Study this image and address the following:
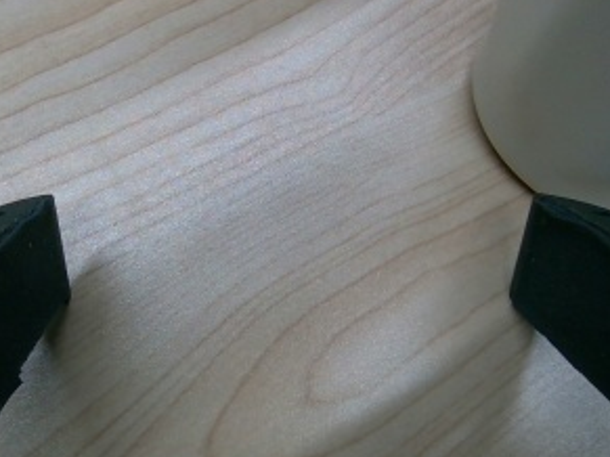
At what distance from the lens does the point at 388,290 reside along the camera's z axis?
0.325ft

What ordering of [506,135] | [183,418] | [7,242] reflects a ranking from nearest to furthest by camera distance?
[7,242], [183,418], [506,135]

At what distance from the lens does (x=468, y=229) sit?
10.6 cm

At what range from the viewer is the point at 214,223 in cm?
10.1

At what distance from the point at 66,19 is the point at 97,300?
3.20 inches

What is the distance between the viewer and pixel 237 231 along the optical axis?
0.331ft

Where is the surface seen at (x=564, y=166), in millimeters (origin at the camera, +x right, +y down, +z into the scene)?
(53, -13, 98)

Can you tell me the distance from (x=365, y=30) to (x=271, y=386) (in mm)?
96

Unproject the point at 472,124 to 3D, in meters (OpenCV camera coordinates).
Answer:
(0.041, -0.026, 0.117)

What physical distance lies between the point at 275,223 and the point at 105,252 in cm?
3.8

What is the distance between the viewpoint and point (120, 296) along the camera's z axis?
0.09m

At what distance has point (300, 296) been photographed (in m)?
0.10

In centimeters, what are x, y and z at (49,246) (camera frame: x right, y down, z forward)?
(-4.5, 0.3, 7.6)

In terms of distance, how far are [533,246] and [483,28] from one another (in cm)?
7.4

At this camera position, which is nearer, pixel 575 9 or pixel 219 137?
pixel 575 9

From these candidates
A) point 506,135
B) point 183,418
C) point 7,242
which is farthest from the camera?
point 506,135

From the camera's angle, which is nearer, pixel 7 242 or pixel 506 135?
pixel 7 242

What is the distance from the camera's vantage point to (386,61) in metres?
0.12

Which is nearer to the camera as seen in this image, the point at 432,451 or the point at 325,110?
the point at 432,451

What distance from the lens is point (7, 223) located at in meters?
0.07

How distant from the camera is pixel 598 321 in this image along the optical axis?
73 millimetres

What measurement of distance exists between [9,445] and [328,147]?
91 millimetres

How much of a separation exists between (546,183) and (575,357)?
0.137 feet
